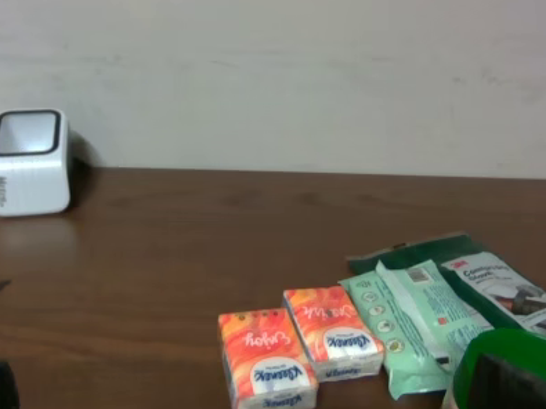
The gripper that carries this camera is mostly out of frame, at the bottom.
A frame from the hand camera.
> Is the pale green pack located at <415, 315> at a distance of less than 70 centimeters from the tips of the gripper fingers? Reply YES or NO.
YES
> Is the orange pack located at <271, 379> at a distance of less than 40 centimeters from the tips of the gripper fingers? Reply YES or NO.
YES
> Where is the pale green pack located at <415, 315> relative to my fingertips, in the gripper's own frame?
right: 13.2 centimeters, then down: 12.2 centimeters, then forward: 20.5 centimeters
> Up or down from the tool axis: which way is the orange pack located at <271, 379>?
down
